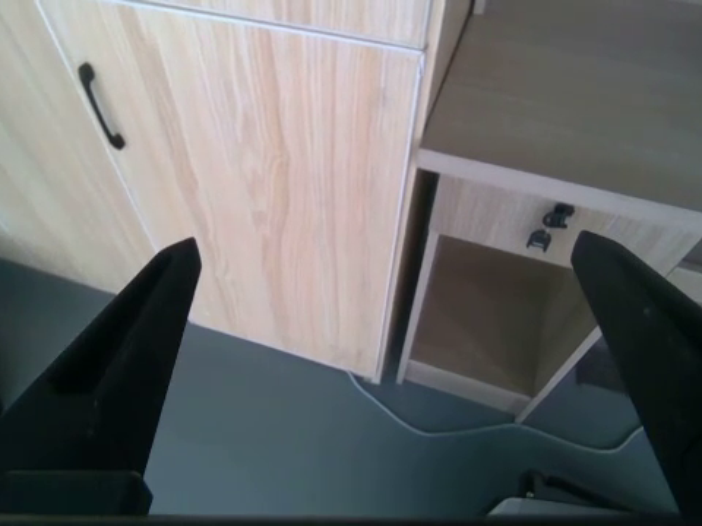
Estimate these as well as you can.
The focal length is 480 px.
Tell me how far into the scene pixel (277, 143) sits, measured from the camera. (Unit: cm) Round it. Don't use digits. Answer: Fifty-nine centimetres.
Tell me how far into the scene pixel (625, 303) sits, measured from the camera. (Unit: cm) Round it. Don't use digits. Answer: Eleven centimetres.
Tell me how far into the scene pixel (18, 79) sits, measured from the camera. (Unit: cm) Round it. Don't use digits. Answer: Sixty-five centimetres.
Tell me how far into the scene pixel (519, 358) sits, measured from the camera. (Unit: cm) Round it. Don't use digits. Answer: One hundred one centimetres.
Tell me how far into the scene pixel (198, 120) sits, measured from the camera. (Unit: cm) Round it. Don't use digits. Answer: Sixty centimetres.
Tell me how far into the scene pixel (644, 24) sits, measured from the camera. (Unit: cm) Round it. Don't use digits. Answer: Seventy centimetres.
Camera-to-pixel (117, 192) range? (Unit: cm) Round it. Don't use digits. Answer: Seventy-nine centimetres.
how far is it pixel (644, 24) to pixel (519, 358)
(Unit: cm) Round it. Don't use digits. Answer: Sixty-four centimetres.
